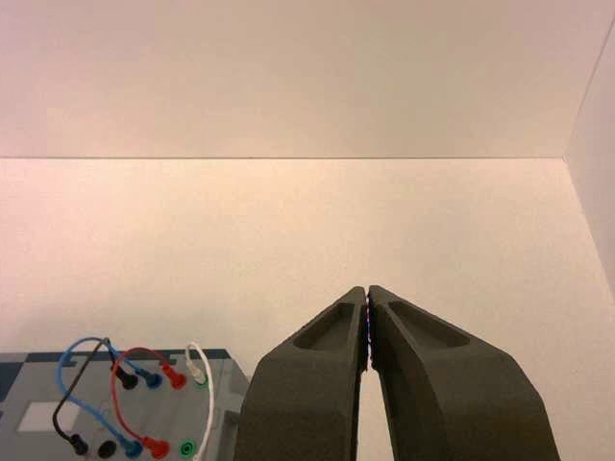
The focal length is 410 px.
**Is point 131,27 nearer the camera than point 120,148 is?**
Yes.

**how far is point 258,186 from point 216,373 in real life**
~337 mm.

**I'd like to know which is nearer the camera: point 216,373 or point 258,186.**
Point 216,373.

**How far is point 436,222 away from point 50,366?**
~456 mm.

**What's the spatial distance between point 131,27 and point 240,102?**
~170 mm.

**What's the camera's distance to point 436,222?**
~542 mm.

